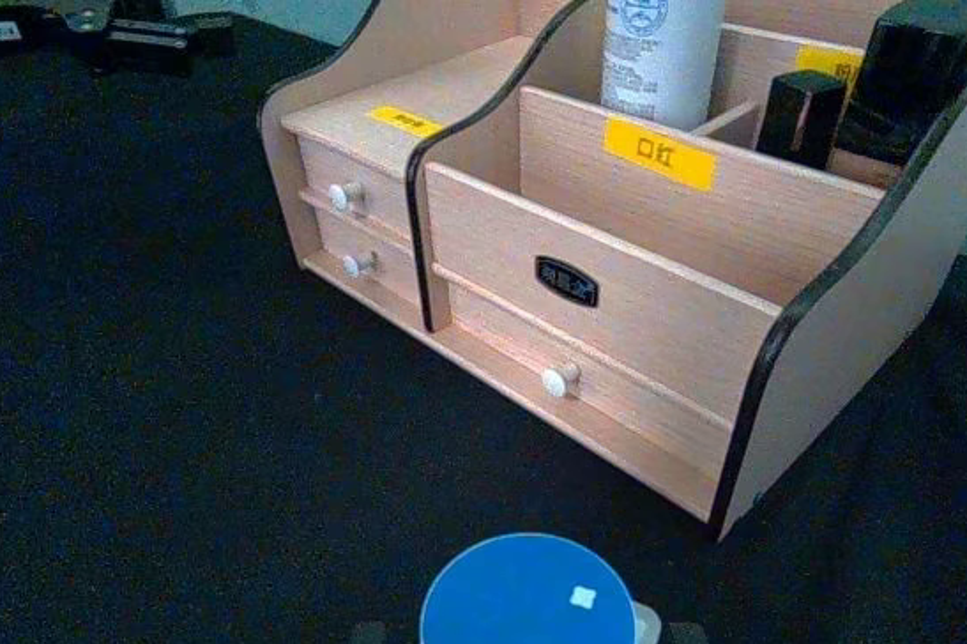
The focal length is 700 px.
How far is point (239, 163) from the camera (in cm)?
50.5
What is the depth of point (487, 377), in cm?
31.5
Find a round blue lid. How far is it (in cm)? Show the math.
Pixel: (527, 620)
Edge pixels: (421, 632), (633, 632)
Apparent span = 633 - 421 = 212 px
Physical span ≈ 5.1 cm
Distance from the camera = focal length * physical span / apparent span = 700 * 5.1 / 212 = 16.8 cm
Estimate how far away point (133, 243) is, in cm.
42.9
